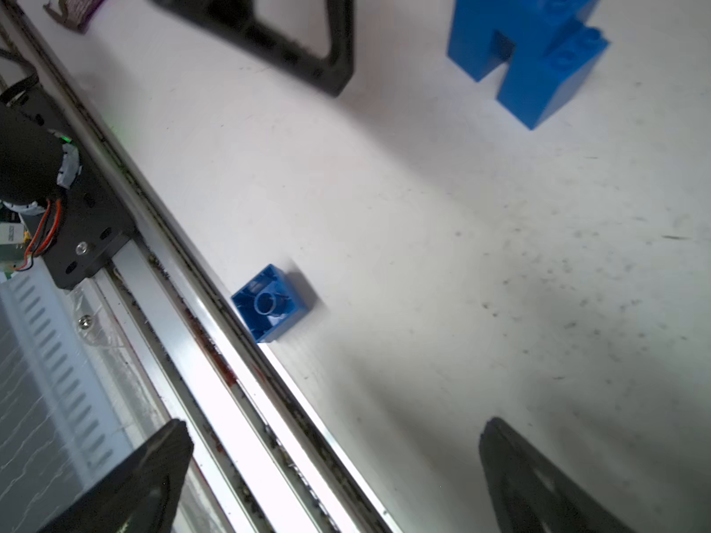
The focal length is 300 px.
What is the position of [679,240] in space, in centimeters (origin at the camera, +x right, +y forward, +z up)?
(17.2, 17.2, 1.3)

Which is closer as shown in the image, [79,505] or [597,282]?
[79,505]

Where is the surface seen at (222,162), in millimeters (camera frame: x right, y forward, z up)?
(-104, 226, 75)

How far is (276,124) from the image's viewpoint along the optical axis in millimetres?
226

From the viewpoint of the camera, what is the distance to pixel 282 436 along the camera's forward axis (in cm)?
17.7

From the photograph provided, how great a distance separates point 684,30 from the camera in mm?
197

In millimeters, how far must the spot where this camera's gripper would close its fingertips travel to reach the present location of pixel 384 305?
97

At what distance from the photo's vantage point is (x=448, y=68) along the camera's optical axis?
215 mm

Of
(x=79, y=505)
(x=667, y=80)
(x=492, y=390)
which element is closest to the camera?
(x=79, y=505)

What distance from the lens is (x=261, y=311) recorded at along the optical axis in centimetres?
17.4

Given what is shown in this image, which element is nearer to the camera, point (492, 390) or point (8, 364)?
point (492, 390)

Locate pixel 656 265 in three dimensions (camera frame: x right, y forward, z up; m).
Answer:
(0.160, 0.171, 0.001)

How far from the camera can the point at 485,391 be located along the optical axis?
0.554 ft

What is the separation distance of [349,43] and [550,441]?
0.646ft

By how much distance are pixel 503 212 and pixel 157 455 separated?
0.196 meters

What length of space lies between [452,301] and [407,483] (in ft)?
0.314

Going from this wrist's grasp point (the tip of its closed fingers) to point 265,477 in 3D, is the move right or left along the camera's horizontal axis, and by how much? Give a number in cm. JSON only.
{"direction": "left", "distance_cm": 4.7}

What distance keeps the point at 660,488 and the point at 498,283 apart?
0.360 ft

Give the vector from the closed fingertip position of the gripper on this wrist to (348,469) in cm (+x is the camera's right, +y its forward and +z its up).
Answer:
(0.2, 7.5, -5.7)

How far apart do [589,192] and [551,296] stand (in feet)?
0.205

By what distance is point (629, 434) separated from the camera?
0.157 meters

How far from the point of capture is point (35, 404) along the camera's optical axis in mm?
200

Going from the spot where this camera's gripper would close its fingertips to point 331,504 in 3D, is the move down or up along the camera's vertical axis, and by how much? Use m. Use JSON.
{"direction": "down", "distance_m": 0.072}

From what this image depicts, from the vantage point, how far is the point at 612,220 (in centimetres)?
17.9

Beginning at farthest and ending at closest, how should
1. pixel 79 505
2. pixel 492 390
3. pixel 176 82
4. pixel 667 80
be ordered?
pixel 176 82, pixel 667 80, pixel 492 390, pixel 79 505

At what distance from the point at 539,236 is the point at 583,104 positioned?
0.087 m
